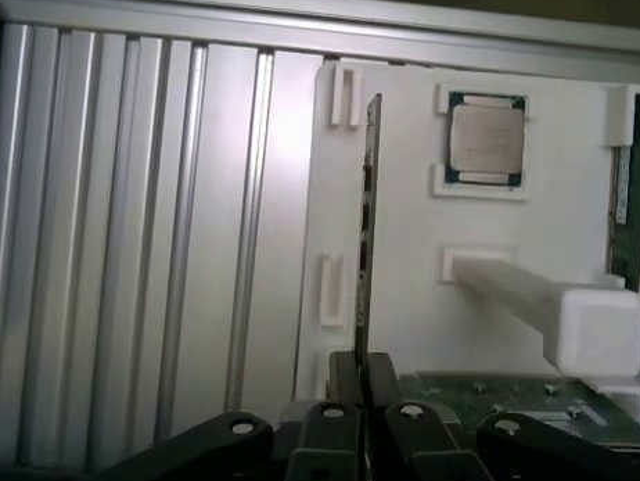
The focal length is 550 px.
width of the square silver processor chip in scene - 4.2 cm
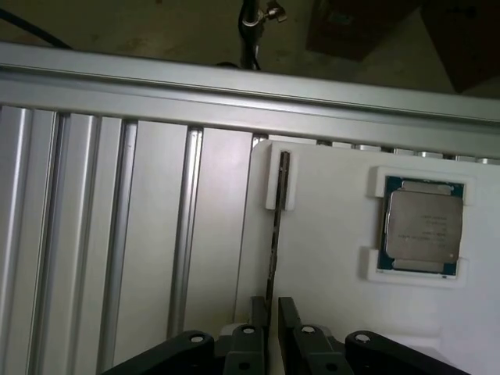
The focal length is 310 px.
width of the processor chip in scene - 4.4 cm
